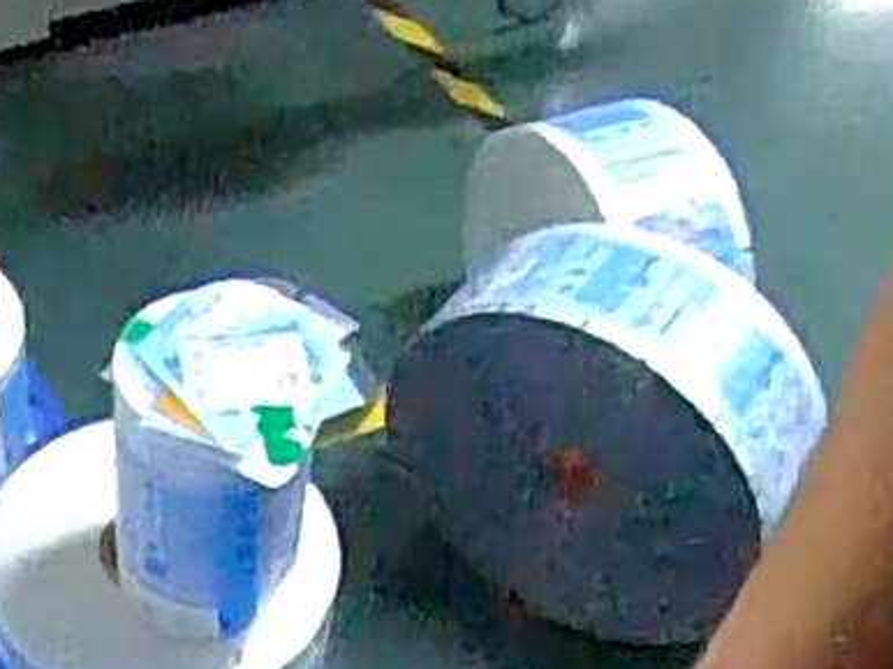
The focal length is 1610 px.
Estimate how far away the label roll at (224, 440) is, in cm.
110.6
